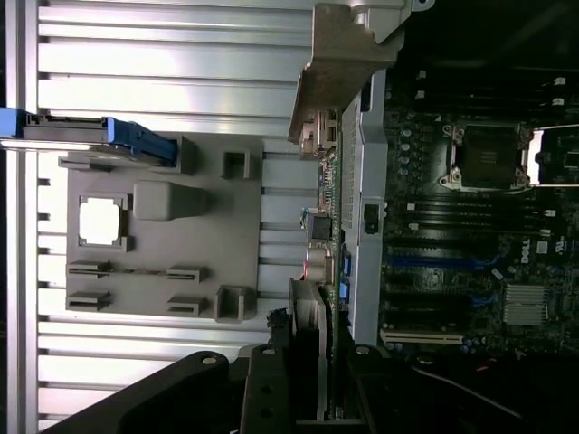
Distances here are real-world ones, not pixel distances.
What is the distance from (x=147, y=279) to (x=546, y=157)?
1.501 feet

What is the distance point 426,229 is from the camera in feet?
1.25

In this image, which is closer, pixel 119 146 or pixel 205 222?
pixel 119 146

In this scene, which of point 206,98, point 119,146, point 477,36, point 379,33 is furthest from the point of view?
point 206,98

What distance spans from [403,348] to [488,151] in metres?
0.23

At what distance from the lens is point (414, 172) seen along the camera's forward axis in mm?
378

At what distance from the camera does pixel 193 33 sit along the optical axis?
0.39 m

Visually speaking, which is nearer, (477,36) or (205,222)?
(477,36)

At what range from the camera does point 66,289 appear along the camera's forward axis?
404 millimetres

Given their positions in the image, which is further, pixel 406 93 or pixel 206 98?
pixel 206 98

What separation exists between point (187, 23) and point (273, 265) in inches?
11.27

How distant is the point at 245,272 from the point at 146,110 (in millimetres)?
214

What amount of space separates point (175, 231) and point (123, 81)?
17.8 centimetres

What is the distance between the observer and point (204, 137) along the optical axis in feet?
1.29

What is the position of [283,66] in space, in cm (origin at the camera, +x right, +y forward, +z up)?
(-0.5, 39.1, 17.1)

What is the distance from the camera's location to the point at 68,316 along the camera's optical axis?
414 millimetres

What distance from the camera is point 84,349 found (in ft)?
1.36

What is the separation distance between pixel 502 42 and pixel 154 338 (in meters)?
0.47

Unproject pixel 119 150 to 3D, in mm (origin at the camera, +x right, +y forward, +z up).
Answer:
(-125, 262, 53)

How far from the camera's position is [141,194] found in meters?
0.26

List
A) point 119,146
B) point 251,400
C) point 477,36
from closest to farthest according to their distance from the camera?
point 251,400
point 119,146
point 477,36

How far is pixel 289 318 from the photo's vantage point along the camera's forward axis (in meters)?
0.14

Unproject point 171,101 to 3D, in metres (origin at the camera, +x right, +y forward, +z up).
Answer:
(-0.131, 0.396, 0.134)
